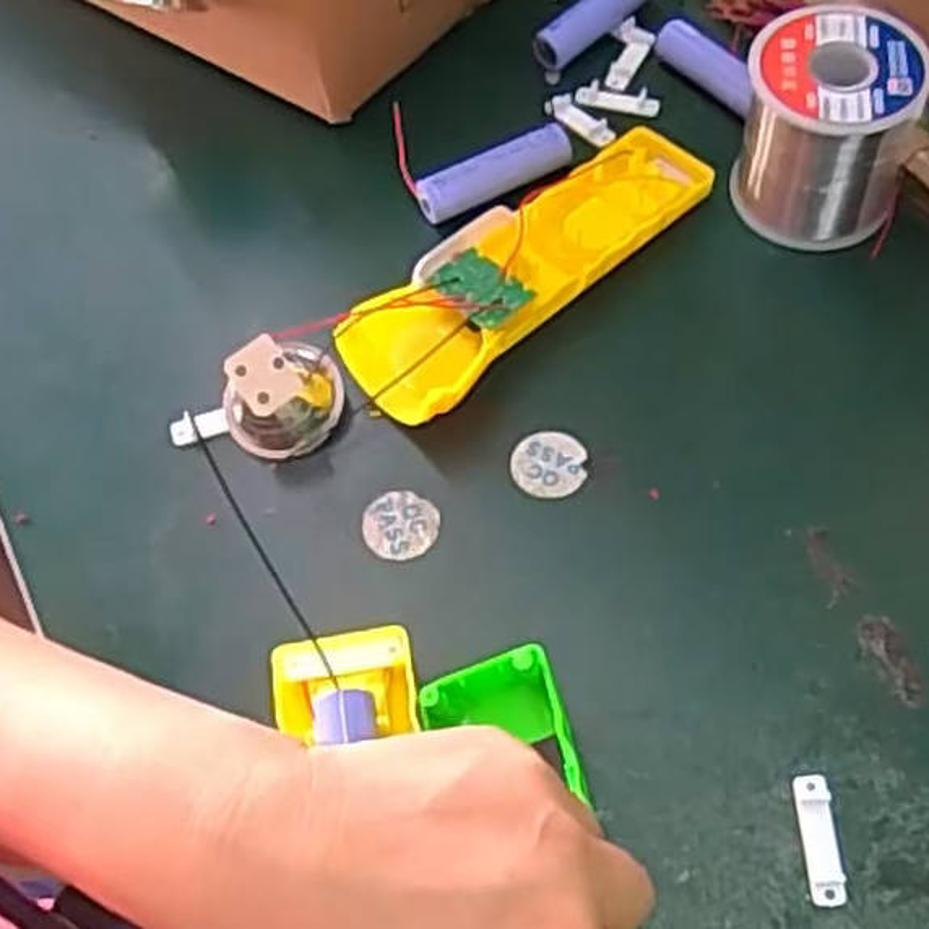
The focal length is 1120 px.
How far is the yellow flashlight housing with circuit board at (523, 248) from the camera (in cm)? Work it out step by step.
Endpoints: (360, 389), (702, 162)
Actual size ≈ 15.8 cm
Size in pixels = √((702 − 360)² + (389 − 162)²) = 410 px
Depth = focal length × actual size / size in pixels = 1120 × 15.8 / 410 = 43.2 cm
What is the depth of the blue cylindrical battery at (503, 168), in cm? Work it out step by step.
Endpoints: (418, 206), (569, 141)
Actual size ≈ 6.9 cm
Size in pixels = √((569 − 418)² + (206 − 141)²) = 164 px
Depth = focal length × actual size / size in pixels = 1120 × 6.9 / 164 = 47.1 cm
